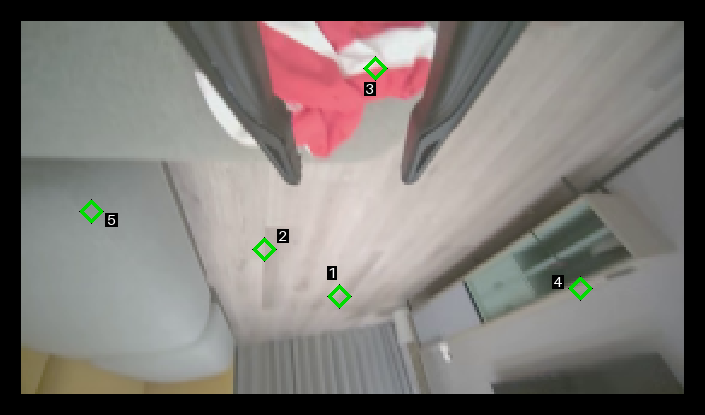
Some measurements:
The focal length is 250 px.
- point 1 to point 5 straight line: 194.9 centimetres
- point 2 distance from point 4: 165.8 centimetres
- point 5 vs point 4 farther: point 4
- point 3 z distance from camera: 24.0 centimetres
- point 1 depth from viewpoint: 214.6 centimetres
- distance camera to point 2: 127.0 centimetres
